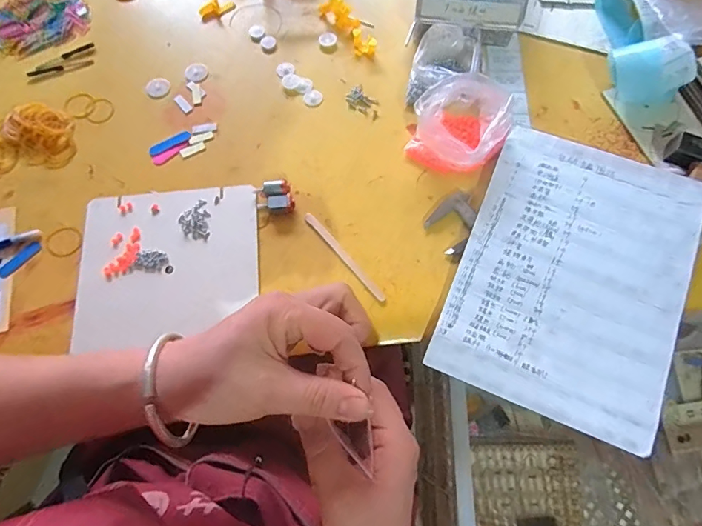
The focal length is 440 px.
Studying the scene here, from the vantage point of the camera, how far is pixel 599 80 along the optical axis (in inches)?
20.81

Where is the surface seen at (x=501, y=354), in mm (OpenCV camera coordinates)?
(138, 84, 407)

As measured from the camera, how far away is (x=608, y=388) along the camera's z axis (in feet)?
1.31

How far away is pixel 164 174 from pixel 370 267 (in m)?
0.25

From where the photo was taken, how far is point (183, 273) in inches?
17.37

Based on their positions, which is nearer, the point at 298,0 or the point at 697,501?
the point at 298,0

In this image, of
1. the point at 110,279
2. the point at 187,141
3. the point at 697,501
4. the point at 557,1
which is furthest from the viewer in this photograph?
the point at 697,501

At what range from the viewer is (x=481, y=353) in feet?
1.34

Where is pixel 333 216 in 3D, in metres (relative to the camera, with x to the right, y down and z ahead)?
(-0.019, -0.049, 0.463)

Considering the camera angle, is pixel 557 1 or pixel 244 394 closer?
pixel 244 394

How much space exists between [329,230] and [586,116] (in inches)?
12.95

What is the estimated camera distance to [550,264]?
429mm

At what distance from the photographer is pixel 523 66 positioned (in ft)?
1.75

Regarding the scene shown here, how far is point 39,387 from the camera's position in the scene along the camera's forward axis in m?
0.26

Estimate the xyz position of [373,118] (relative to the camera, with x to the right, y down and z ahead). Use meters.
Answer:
(0.026, -0.166, 0.507)

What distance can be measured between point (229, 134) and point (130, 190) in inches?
4.91

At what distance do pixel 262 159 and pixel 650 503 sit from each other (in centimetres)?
76.7

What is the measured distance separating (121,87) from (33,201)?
0.561 feet

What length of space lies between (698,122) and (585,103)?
122 mm

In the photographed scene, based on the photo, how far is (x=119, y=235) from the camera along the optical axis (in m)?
0.45

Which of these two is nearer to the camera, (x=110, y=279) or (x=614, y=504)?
(x=110, y=279)

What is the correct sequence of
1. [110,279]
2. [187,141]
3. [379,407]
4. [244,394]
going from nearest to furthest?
[244,394]
[379,407]
[110,279]
[187,141]

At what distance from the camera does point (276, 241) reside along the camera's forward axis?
455 millimetres
